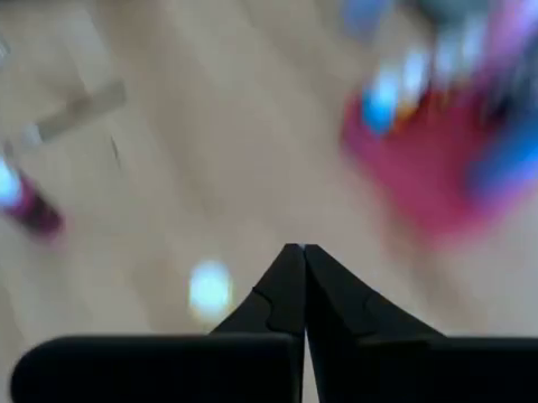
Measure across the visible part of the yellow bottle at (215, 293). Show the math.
Real size ≈ 3.0 cm
Opposite edges: (188, 293), (232, 293)
Size in the image = 232 − 188 = 44 px
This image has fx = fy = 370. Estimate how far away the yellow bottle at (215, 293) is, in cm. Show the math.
Distance from the camera = focal length × real size ÷ size in the image = 370 × 3.0 ÷ 44 = 25.2 cm
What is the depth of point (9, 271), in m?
0.330
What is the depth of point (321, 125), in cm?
43.7
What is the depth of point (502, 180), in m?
0.385
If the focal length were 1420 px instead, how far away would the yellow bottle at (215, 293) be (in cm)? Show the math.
Distance from the camera = focal length × real size ÷ size in the image = 1420 × 3.0 ÷ 44 = 96.8 cm
